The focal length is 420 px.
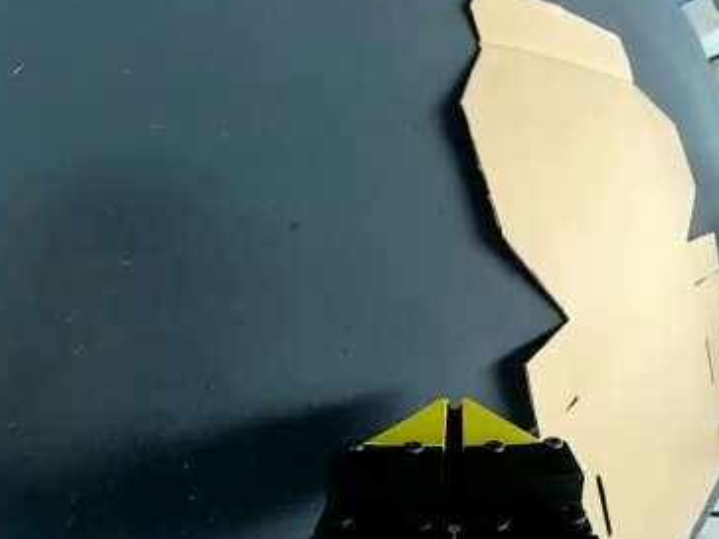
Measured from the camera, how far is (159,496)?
9.2 centimetres

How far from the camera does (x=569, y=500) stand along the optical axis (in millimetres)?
63

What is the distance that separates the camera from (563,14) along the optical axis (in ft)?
0.69

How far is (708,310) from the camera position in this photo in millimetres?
257

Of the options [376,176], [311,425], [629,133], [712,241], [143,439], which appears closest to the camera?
[143,439]

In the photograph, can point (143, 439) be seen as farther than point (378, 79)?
No

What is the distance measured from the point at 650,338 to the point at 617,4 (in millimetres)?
323

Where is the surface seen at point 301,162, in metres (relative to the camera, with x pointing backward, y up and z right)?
(-0.127, 0.033, -0.019)

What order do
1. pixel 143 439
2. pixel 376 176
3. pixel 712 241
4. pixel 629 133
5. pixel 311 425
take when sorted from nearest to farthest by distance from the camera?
pixel 143 439 < pixel 311 425 < pixel 376 176 < pixel 629 133 < pixel 712 241

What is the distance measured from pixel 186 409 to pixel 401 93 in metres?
0.13

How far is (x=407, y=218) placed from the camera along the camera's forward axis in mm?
141

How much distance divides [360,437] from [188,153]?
0.10 meters

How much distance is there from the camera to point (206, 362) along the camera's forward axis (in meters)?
0.11

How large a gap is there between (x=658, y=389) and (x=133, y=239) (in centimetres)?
27.4

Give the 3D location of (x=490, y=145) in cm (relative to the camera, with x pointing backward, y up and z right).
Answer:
(-15.9, 5.1, 5.2)

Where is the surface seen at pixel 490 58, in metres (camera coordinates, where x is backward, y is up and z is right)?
(-0.172, 0.101, 0.058)

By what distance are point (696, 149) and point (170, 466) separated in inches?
19.13

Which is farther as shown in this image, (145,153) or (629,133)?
(629,133)

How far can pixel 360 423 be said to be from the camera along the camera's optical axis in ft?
0.40

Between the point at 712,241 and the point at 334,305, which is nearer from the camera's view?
the point at 334,305

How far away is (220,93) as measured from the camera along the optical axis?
0.12 metres

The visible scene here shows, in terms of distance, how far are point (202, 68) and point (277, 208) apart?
0.05m

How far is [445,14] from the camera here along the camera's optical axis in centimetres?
16.8
